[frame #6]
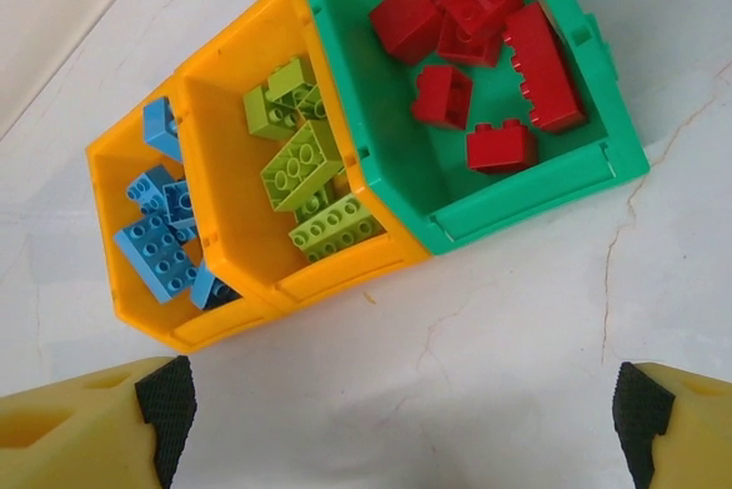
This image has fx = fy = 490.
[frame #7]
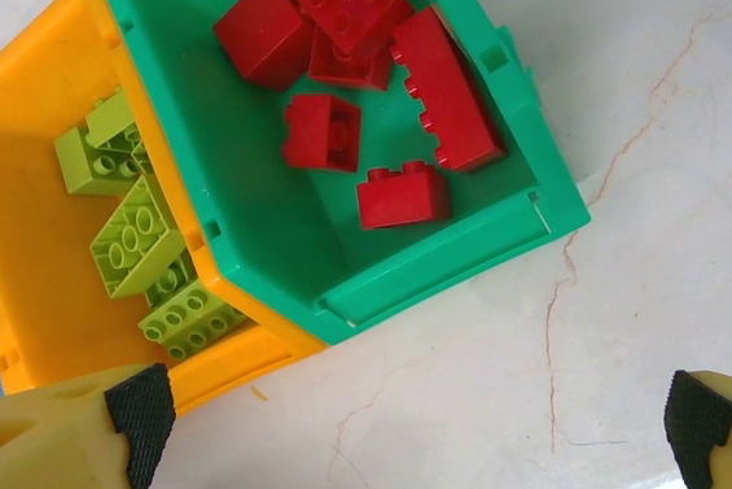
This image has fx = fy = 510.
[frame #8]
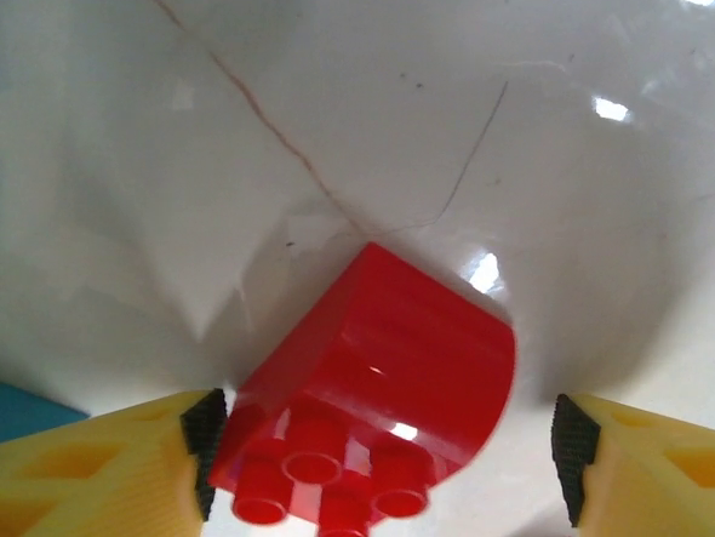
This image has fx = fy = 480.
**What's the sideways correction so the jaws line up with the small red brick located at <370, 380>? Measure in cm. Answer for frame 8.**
left by 0.3 cm

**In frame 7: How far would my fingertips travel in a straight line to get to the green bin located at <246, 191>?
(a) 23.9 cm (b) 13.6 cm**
(b) 13.6 cm

